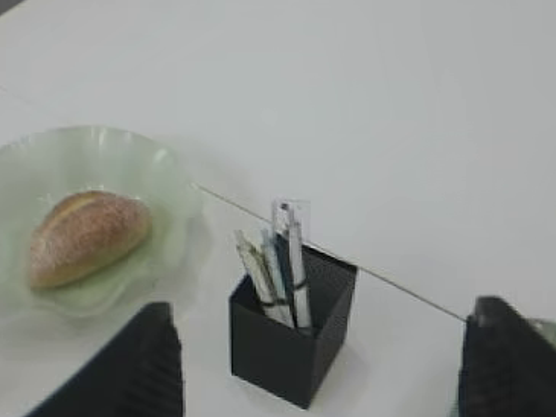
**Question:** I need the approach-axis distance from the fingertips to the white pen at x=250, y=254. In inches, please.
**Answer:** It's 14.5 inches.

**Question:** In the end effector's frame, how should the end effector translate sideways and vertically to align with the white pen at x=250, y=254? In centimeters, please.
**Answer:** Shift 4.3 centimeters left and 21.1 centimeters down.

